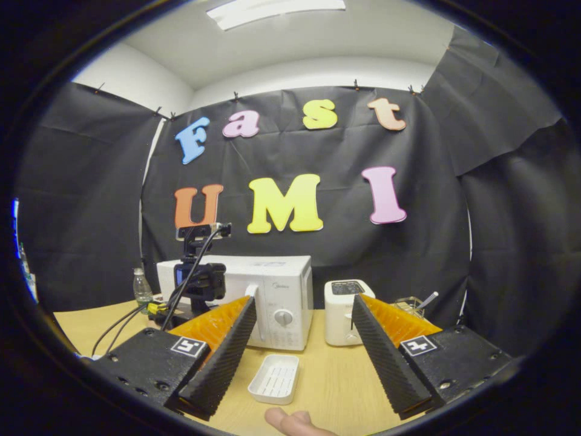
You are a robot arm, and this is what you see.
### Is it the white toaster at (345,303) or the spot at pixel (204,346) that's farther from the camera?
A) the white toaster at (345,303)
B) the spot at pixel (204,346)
A

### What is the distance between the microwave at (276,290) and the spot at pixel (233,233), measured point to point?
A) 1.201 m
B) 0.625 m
B

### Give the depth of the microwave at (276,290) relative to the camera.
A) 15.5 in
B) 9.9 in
A

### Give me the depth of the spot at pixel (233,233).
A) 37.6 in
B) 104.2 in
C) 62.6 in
A

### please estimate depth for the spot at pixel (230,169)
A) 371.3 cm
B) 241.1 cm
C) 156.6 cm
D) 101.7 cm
D

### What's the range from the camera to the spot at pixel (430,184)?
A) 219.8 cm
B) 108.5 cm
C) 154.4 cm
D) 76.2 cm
D

